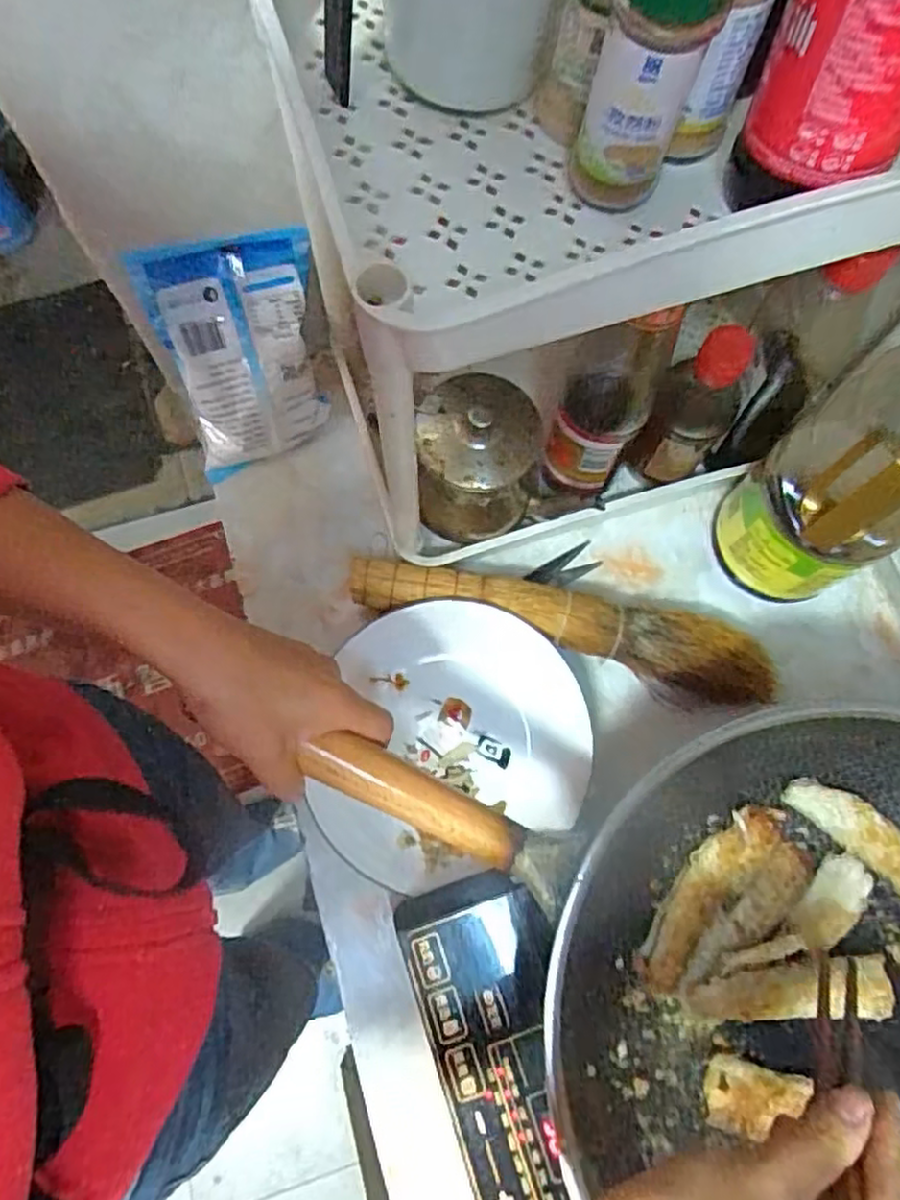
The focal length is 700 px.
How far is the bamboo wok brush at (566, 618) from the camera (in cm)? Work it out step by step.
Edge pixels: (354, 559), (775, 677)
True size across the view ≈ 31.2 cm
Apparent size = √((775 − 354)² + (677 − 559)²) = 437 px
Distance from the camera = focal length × true size ÷ apparent size = 700 × 31.2 ÷ 437 = 50.0 cm
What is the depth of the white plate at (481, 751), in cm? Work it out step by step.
Edge pixels: (428, 601), (428, 892)
True size across the view ≈ 19.8 cm
Apparent size = 892 − 601 = 291 px
Distance from the camera = focal length × true size ÷ apparent size = 700 × 19.8 ÷ 291 = 47.6 cm
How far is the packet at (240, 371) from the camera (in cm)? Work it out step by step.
Edge pixels: (206, 240), (290, 450)
True size across the view ≈ 16.6 cm
Apparent size = √((290 − 206)² + (450 − 240)²) = 226 px
Distance from the camera = focal length × true size ÷ apparent size = 700 × 16.6 ÷ 226 = 51.4 cm
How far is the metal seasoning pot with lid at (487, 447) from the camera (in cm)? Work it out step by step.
Edge pixels: (478, 372), (478, 542)
True size across the view ≈ 11.7 cm
Apparent size = 542 − 372 = 170 px
Distance from the camera = focal length × true size ÷ apparent size = 700 × 11.7 ÷ 170 = 48.2 cm
